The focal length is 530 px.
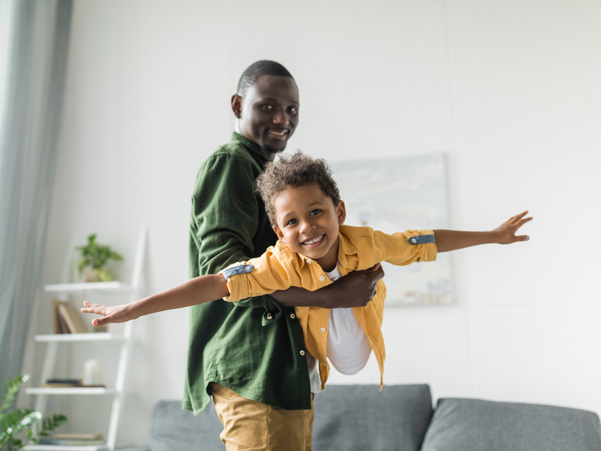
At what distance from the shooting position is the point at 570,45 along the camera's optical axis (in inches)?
107

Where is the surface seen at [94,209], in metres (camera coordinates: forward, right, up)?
(3.23, -1.27, 0.10)

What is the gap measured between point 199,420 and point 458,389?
125cm

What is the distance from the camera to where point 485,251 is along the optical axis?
2648 mm

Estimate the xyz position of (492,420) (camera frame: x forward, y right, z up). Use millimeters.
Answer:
(2090, 764, -775)

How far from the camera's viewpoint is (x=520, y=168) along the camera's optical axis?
2.68 meters

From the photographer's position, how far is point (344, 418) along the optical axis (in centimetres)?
226

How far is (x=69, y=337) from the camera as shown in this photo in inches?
111

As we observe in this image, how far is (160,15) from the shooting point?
335cm

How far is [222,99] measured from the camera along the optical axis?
10.3 ft

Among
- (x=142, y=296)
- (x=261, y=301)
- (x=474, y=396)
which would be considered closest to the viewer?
(x=261, y=301)

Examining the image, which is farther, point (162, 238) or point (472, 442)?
point (162, 238)

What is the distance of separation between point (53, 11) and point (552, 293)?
11.0ft

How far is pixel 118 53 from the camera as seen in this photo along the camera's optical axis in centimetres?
337

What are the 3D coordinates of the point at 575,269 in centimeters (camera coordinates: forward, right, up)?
(254, 133, -21)

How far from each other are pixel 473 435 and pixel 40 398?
89.9 inches

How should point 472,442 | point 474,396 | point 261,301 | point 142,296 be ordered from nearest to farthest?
point 261,301 < point 472,442 < point 474,396 < point 142,296

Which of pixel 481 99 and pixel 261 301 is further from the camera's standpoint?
pixel 481 99

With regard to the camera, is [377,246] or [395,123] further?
[395,123]

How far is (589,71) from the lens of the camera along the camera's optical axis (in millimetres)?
2681

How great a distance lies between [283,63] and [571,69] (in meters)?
1.55

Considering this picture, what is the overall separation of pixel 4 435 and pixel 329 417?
144cm

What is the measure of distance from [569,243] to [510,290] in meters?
0.36
